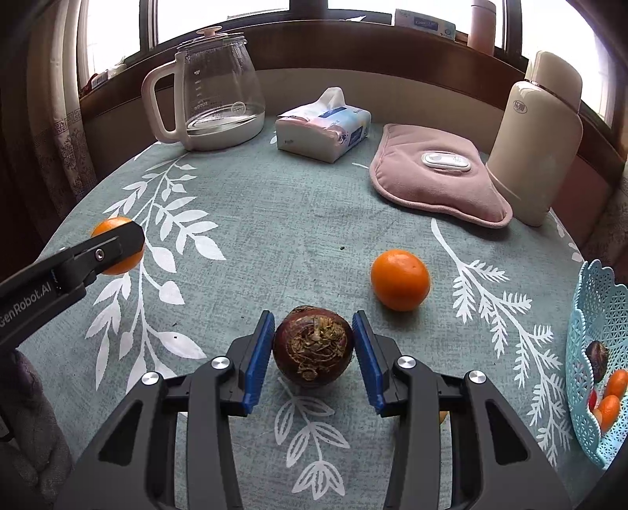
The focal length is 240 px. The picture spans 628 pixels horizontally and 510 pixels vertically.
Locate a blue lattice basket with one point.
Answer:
(588, 313)

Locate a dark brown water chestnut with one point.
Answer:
[313, 346]

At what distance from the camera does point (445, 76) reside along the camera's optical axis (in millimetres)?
322

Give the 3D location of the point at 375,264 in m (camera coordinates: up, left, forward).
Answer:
(-0.005, -0.042, 0.154)

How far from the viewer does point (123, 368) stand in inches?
4.57

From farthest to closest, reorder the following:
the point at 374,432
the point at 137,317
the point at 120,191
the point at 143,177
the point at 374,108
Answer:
the point at 374,108 > the point at 143,177 > the point at 120,191 > the point at 137,317 > the point at 374,432

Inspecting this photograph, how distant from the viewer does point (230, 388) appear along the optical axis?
6.8cm

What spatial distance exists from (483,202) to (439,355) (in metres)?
0.165

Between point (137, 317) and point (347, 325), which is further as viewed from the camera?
point (137, 317)

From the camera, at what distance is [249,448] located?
0.096 metres

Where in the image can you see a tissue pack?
[322, 130]

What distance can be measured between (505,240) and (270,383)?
0.837ft

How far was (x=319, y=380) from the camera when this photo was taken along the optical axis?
101mm

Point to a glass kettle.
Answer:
(214,84)

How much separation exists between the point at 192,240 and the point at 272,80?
0.424 metres

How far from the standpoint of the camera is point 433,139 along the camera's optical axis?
0.885 feet

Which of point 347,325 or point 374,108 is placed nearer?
point 347,325

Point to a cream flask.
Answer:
[537,137]

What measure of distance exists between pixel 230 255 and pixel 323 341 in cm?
11.5

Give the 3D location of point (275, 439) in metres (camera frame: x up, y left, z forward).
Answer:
(-0.097, 0.019, 0.101)

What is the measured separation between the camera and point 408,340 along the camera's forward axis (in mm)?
140

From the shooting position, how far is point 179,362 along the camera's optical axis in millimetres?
127

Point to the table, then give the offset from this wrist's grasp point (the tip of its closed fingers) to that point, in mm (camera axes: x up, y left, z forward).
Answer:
(274, 235), offset (55, 32, 70)
